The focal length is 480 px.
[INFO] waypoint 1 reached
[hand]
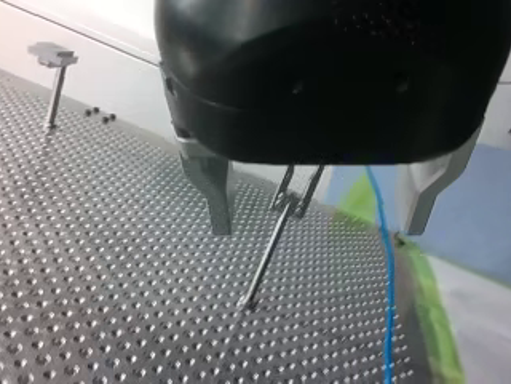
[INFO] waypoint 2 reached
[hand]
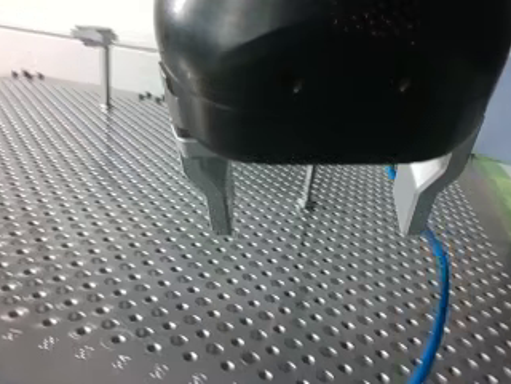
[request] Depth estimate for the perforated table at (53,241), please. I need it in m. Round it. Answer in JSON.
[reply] {"answer_m": 0.35}
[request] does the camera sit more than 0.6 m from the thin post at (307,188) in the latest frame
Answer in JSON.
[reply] {"answer": false}
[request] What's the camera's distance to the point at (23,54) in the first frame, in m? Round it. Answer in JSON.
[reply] {"answer_m": 1.30}
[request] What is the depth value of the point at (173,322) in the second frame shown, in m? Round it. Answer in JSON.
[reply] {"answer_m": 0.28}
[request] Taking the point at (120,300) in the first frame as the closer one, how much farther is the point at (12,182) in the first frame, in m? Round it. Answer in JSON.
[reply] {"answer_m": 0.11}
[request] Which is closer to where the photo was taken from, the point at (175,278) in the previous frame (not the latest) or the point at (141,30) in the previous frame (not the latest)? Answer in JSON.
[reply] {"answer": "point at (175,278) in the previous frame (not the latest)"}
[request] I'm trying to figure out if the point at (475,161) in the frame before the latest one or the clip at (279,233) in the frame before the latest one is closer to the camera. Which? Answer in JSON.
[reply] {"answer": "clip at (279,233) in the frame before the latest one"}
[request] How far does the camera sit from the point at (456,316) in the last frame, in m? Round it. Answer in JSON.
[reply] {"answer_m": 0.32}
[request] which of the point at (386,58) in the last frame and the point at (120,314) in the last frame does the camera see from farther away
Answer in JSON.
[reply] {"answer": "point at (120,314) in the last frame"}
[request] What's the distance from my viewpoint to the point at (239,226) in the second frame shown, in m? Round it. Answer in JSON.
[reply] {"answer_m": 0.41}
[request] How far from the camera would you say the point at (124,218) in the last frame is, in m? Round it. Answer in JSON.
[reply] {"answer_m": 0.40}
